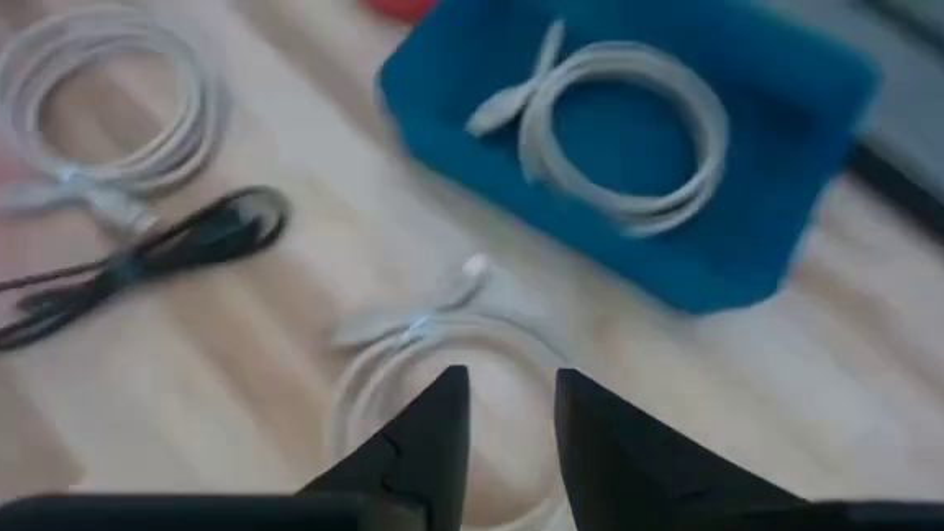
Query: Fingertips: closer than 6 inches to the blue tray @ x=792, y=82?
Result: no
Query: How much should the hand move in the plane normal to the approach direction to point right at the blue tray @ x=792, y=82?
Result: 8.3 inches right, then 2.6 inches up
